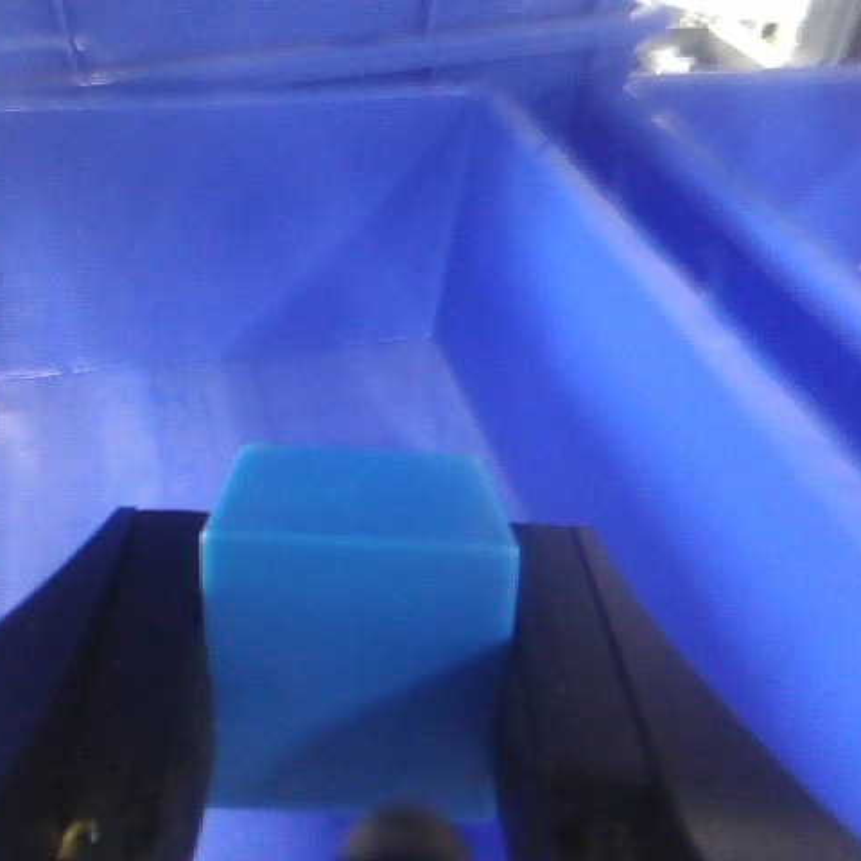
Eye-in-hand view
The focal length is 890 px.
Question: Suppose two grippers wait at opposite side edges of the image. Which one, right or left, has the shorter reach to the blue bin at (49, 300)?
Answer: Left.

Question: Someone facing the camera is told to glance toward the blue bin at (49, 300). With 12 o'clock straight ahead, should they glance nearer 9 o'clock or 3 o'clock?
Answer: 3 o'clock.

